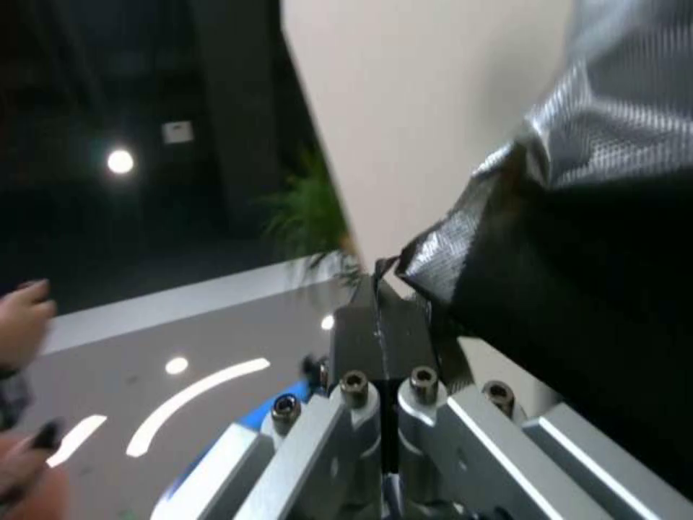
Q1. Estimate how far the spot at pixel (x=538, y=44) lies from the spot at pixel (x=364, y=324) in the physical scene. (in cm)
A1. 23

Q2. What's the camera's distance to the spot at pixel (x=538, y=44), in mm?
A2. 254

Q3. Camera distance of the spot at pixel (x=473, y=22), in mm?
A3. 310

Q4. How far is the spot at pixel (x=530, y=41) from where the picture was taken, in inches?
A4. 10

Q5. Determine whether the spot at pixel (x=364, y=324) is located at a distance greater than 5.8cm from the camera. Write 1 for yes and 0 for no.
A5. 1

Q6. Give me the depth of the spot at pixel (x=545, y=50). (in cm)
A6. 25

